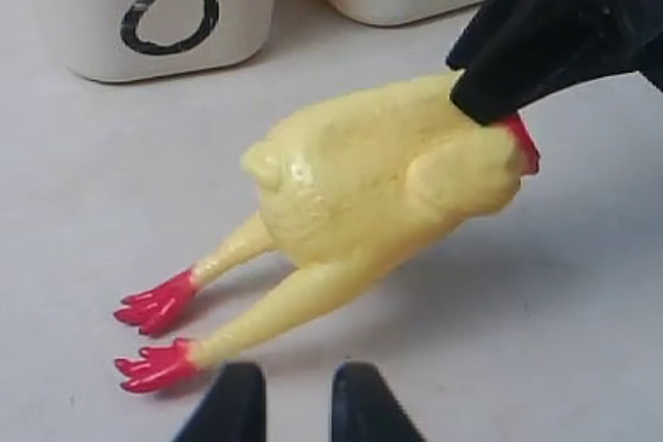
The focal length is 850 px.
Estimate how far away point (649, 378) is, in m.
0.456
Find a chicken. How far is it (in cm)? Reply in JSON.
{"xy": [367, 174], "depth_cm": 36.0}
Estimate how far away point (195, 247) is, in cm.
49.3
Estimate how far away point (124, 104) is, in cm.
57.6
